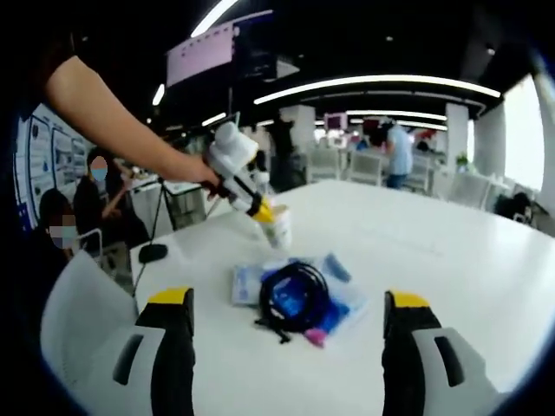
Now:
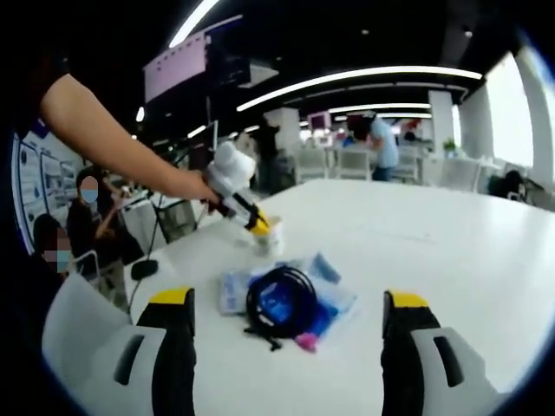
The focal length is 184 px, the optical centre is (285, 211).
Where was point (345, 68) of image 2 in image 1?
[365, 72]
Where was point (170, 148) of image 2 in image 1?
[183, 134]
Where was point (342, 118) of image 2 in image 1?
[357, 121]
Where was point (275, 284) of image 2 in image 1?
[288, 279]
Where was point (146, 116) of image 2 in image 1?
[163, 100]
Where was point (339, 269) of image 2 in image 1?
[350, 269]
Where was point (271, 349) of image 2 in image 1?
[280, 342]
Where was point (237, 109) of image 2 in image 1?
[254, 102]
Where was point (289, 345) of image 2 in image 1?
[298, 339]
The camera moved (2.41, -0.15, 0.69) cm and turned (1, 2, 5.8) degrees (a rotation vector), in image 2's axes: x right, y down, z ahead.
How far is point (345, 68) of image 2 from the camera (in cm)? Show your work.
Match in image 1: (365, 72)
Lens distortion: too large to triangulate
Depth by eye ≈ 276.1 cm
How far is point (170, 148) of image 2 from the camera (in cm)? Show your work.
Match in image 1: (183, 134)
Lens distortion: too large to triangulate
Depth by eye ≈ 459.0 cm
